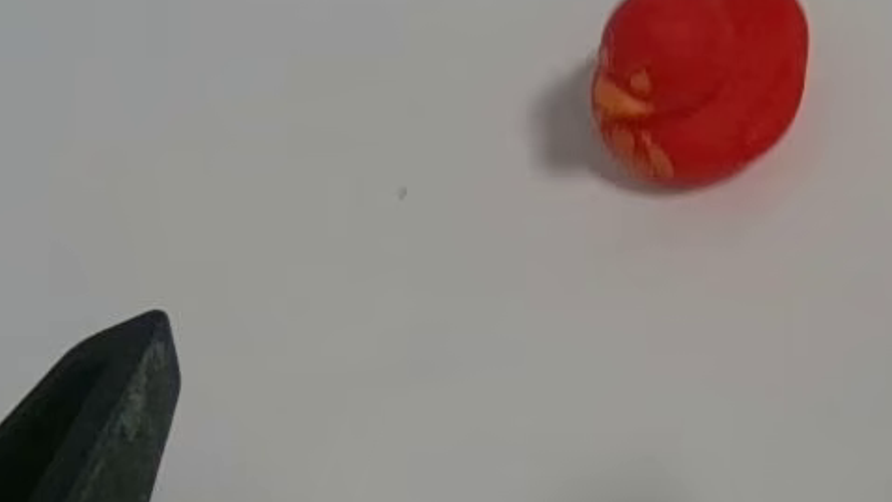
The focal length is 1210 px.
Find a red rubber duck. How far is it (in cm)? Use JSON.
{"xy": [704, 77], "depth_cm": 23.5}
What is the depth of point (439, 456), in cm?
24.3
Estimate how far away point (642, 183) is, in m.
0.264
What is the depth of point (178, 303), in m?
0.271
